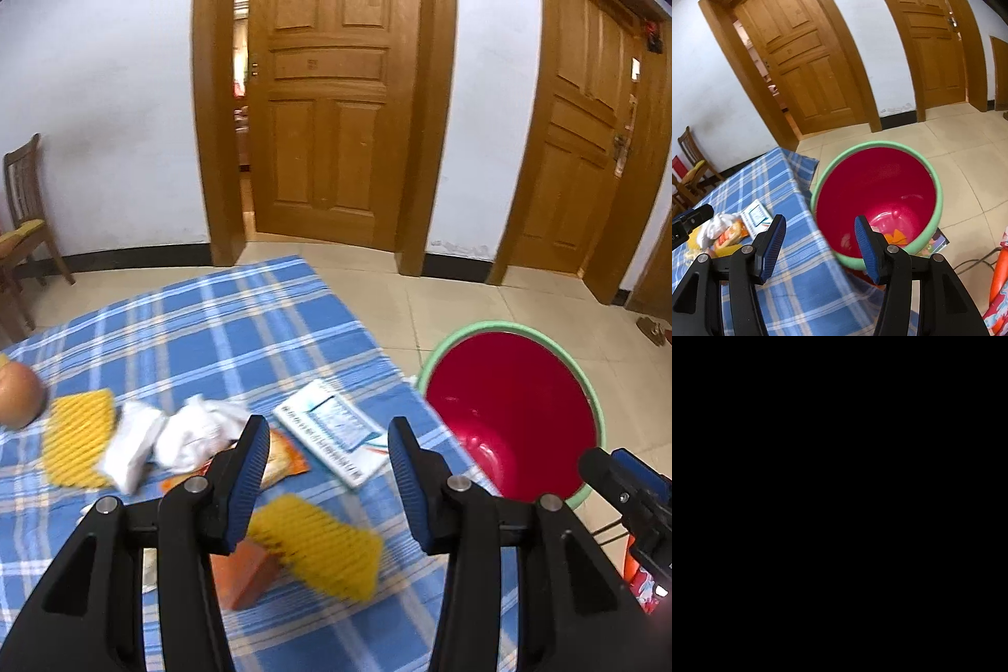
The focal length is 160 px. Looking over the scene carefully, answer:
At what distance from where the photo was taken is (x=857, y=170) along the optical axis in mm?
370

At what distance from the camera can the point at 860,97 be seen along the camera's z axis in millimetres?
1334

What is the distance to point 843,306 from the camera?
12.6cm

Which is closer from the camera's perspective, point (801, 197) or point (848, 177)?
point (801, 197)

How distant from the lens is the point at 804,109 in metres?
1.586

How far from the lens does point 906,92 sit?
1.142m

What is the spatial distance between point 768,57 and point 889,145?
158.0 cm

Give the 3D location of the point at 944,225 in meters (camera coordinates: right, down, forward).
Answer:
(0.524, 0.270, 0.626)

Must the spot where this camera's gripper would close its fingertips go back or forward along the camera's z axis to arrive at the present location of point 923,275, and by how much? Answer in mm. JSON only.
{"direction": "back", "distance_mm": 63}

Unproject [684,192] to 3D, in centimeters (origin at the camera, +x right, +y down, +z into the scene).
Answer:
(-139.9, 19.6, 91.7)

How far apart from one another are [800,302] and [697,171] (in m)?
1.913

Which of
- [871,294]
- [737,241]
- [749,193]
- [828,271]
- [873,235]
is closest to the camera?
[873,235]

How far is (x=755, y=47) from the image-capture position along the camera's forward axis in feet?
3.596

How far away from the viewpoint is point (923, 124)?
1266 mm

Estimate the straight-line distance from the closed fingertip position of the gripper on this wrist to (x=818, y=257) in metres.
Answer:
0.093

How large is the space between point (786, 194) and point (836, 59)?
1316 millimetres

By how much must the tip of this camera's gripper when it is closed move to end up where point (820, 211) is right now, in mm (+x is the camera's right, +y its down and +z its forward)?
(-25, 46, 190)

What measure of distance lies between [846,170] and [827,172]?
49 mm

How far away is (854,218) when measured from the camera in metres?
0.445

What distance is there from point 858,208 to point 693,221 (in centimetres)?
40.0

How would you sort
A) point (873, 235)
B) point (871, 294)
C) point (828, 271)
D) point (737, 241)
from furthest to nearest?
1. point (737, 241)
2. point (871, 294)
3. point (828, 271)
4. point (873, 235)

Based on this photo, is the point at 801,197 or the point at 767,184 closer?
the point at 801,197

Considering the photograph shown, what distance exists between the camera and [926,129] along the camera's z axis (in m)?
1.203

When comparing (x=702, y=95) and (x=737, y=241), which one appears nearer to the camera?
(x=737, y=241)

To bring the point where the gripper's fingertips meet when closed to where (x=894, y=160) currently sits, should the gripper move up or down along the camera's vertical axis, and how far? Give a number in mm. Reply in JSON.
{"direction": "up", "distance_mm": 60}

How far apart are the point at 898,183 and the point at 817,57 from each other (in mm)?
1330

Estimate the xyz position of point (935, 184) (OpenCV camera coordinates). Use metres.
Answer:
(0.153, 0.023, 0.219)
